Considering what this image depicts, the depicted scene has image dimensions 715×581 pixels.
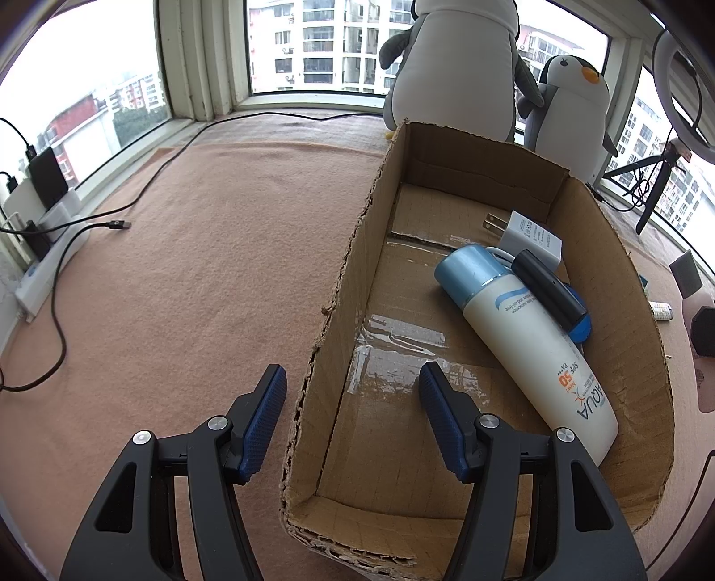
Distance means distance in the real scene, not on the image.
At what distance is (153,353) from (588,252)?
1.003ft

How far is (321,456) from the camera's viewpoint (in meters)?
0.100

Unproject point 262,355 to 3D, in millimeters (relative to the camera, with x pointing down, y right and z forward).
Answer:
(28, -52, 142)

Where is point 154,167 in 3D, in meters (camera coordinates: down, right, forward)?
(-0.190, -0.284, 0.272)

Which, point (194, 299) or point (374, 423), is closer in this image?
point (374, 423)

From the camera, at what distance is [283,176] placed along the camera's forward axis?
24.1 cm

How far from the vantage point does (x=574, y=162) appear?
0.830 feet

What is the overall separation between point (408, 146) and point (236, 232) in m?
0.157

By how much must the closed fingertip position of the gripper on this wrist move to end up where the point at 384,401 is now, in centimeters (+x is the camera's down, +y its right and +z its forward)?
(1.2, 1.3, -0.5)

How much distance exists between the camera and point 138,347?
13.8cm

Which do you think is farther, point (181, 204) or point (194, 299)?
point (181, 204)

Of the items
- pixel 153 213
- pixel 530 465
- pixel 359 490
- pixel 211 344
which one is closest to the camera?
pixel 530 465

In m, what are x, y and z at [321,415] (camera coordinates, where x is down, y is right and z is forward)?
(0.041, -0.014, 0.095)

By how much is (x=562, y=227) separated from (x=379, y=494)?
23.8 cm

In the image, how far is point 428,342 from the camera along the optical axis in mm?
144

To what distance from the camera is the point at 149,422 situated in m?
0.113

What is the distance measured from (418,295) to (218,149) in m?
0.318

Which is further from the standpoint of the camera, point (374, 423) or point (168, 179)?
point (168, 179)

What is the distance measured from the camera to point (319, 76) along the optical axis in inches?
16.61

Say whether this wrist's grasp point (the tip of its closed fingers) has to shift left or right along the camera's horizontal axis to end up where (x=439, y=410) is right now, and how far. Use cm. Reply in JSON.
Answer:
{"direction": "right", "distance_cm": 3.0}

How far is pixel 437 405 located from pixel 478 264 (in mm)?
80

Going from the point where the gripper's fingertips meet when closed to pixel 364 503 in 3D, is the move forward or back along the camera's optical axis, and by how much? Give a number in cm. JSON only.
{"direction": "back", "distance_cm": 3.4}

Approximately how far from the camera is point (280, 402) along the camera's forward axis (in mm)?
111

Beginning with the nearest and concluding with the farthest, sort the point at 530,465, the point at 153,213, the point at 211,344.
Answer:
1. the point at 530,465
2. the point at 211,344
3. the point at 153,213

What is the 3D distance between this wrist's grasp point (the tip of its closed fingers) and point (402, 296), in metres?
0.055

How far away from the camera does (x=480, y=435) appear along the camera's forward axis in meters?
0.070

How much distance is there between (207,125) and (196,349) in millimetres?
428
